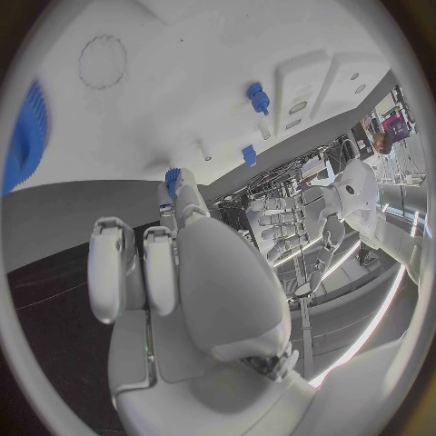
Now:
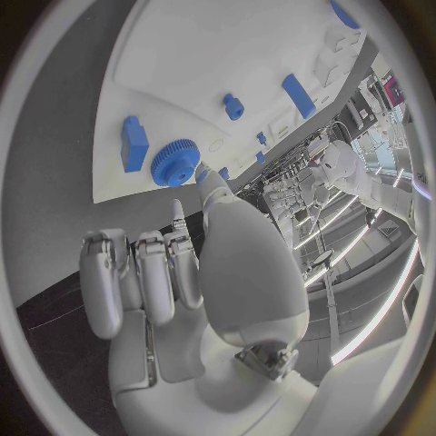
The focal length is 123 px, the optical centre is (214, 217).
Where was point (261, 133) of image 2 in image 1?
[259, 91]
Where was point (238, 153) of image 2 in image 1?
[204, 127]
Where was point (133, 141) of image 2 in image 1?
moved
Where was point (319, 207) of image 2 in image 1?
[329, 251]
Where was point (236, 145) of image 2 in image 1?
[194, 96]
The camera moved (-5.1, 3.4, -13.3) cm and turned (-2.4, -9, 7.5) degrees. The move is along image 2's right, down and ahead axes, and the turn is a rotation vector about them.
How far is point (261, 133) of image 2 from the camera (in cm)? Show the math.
Same point in image 1: (259, 91)
Lens distortion: too large to triangulate
Estimated depth ≈ 20.0 cm
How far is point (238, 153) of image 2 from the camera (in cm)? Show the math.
Same point in image 1: (204, 127)
Lens distortion: too large to triangulate
Estimated depth ≈ 23.3 cm
